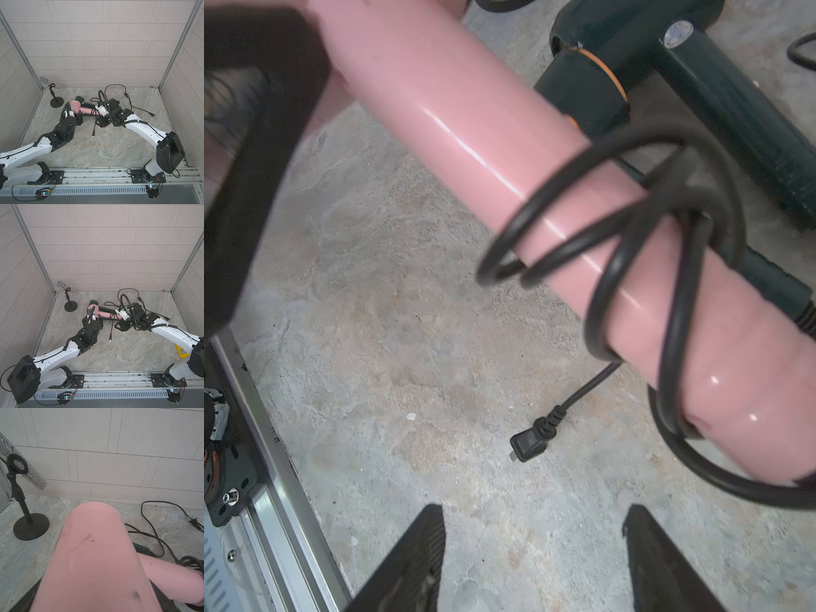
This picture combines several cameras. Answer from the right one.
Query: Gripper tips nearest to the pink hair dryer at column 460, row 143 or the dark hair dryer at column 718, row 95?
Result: the pink hair dryer
